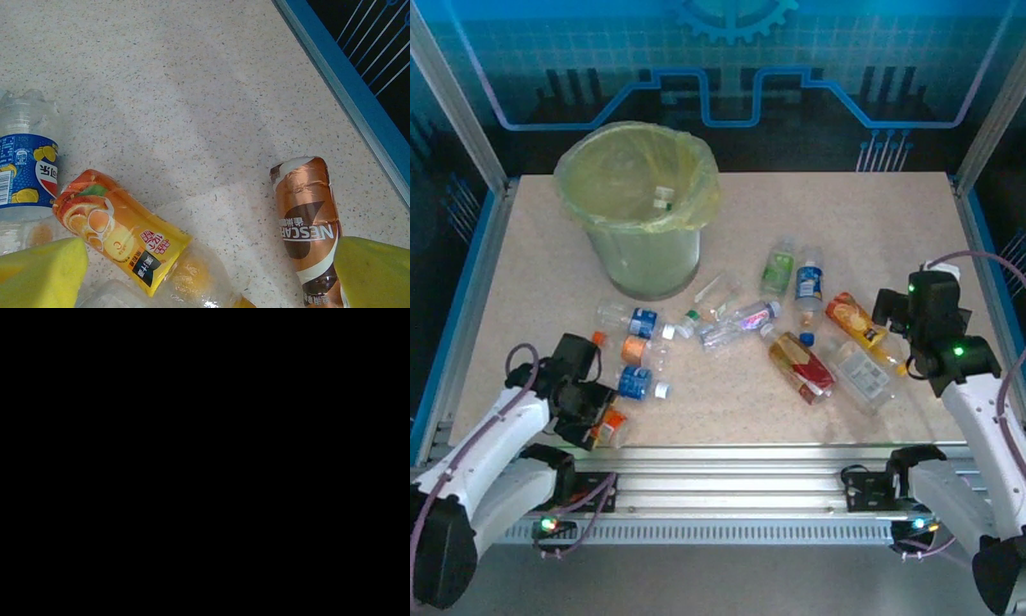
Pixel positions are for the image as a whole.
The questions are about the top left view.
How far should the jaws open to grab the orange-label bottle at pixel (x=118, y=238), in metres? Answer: 0.053 m
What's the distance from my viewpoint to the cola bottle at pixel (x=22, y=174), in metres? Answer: 0.240 m
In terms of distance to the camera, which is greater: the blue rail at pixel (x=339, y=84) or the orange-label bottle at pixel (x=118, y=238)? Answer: the blue rail
